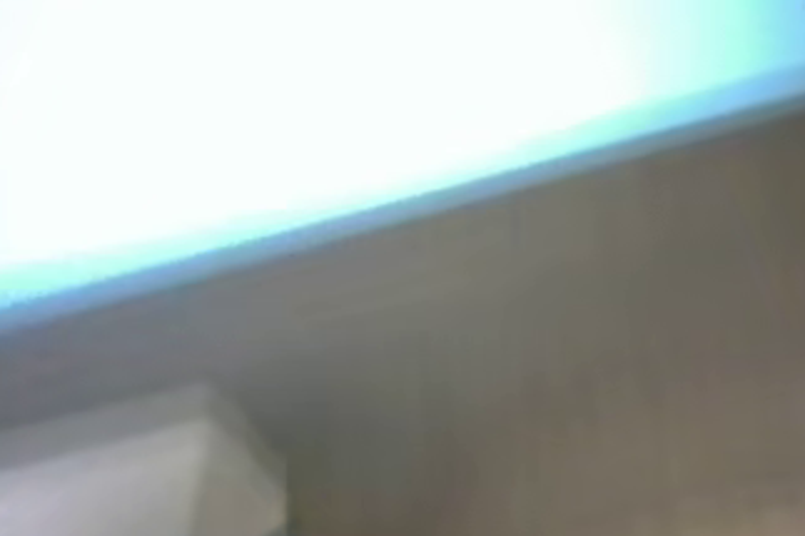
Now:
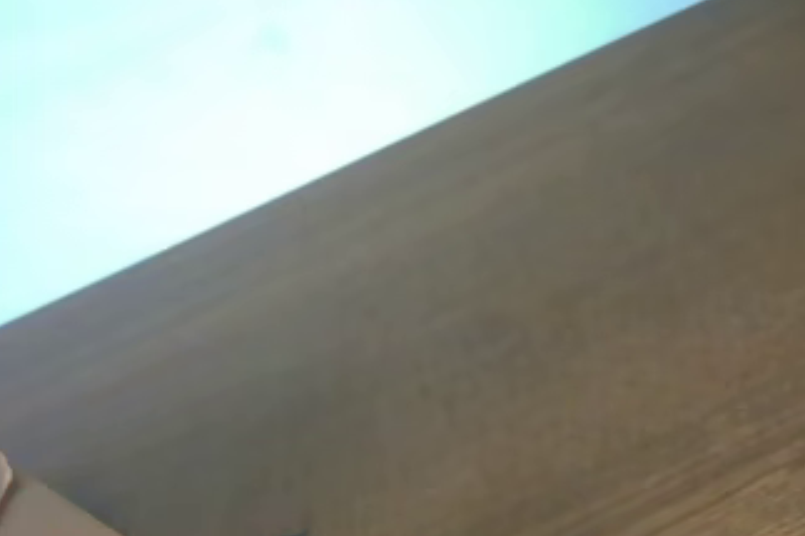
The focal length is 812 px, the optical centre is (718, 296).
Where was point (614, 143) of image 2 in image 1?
[620, 255]
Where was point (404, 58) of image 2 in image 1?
[464, 141]
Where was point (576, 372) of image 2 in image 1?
[589, 444]
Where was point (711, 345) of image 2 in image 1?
[677, 444]
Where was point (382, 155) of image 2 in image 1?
[433, 207]
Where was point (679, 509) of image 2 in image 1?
out of view
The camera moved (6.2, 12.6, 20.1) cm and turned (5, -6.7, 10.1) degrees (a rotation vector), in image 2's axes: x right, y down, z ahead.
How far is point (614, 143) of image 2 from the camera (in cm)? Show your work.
In image 1: (620, 255)
Lens distortion: small
Without the rotation = (620, 255) rotated by (-5, 6.7, -10.1) degrees = (716, 335)
Parallax in y = 335 - 143 = 192 px
Pixels from centre = 335 - 296 = 39 px
Depth = (focal length × move down - pixels from centre × move ahead) / parallax = (812 × 12.6 - 39 × 20.1) / 192 = (10231.2 - 783.9) / 192 = 9447.3 / 192 = 49.2 cm
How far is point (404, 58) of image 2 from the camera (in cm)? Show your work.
In image 1: (464, 141)
Lens distortion: small
Without the rotation = (464, 141) rotated by (-5, 6.7, -10.1) degrees = (551, 253)
Parallax in y = 253 - 58 = 195 px
Pixels from centre = 253 - 296 = -43 px
Depth = (focal length × move down - pixels from centre × move ahead) / parallax = (812 × 12.6 - (-43) × 20.1) / 195 = (10231.2 - (-864.3)) / 195 = 11095.5 / 195 = 56.9 cm
